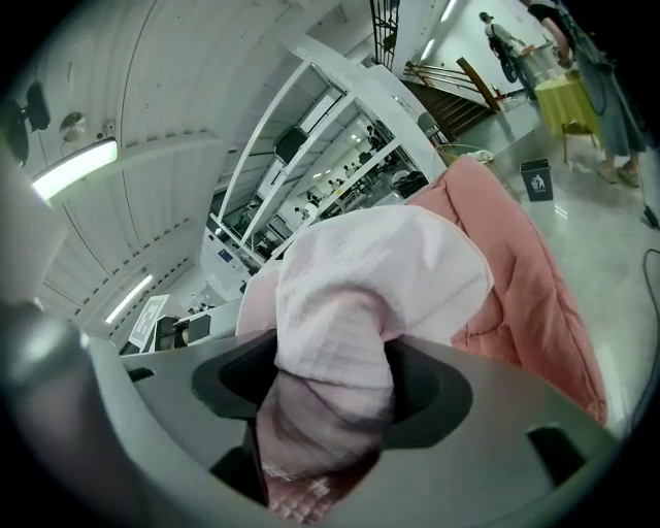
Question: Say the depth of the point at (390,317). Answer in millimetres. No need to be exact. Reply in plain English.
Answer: The point at (390,317) sits about 67 millimeters away.

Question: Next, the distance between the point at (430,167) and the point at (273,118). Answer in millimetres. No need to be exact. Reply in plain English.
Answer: Approximately 1347 millimeters.

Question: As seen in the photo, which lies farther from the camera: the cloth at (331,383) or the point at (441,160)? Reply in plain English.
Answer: the point at (441,160)

